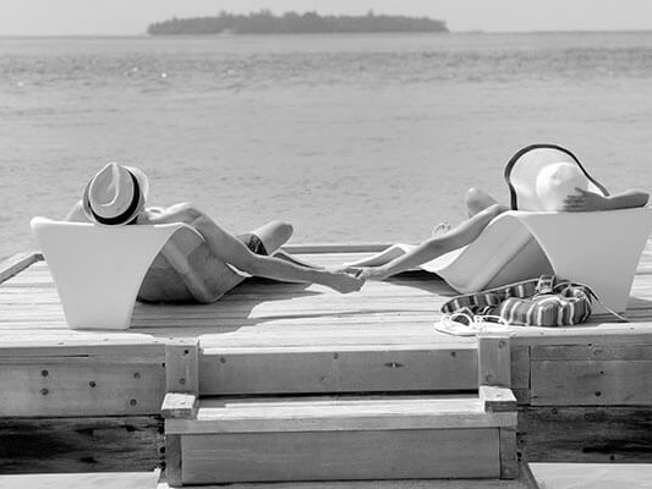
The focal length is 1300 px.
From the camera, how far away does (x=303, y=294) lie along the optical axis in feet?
21.1

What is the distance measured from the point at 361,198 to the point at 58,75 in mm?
39095

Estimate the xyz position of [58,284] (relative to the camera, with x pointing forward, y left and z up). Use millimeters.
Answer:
(5466, 1126, -167)

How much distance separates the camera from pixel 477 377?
16.4 feet

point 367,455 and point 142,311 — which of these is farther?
point 142,311

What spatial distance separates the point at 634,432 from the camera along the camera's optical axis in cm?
510

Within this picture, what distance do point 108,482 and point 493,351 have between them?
232 centimetres

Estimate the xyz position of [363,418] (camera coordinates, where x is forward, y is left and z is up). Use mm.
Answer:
(4683, -137, -628)

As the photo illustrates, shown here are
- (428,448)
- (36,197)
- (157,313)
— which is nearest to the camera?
(428,448)

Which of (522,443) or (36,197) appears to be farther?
(36,197)

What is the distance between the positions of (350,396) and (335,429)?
12.6 inches

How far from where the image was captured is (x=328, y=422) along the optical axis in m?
4.68

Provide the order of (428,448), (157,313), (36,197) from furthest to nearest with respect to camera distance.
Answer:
(36,197)
(157,313)
(428,448)

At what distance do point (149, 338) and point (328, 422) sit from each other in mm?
988

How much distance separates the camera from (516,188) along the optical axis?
612cm

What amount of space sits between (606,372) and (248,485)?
1.47 meters

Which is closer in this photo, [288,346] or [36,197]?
[288,346]

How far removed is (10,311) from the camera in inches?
235

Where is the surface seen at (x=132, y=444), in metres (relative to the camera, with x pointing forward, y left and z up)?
(5.09, 0.76, -0.78)

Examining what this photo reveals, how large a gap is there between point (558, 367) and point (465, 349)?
0.38m

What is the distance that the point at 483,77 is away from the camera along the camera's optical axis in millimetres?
45696

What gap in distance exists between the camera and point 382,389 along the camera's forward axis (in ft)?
16.4

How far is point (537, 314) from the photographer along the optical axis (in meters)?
5.32
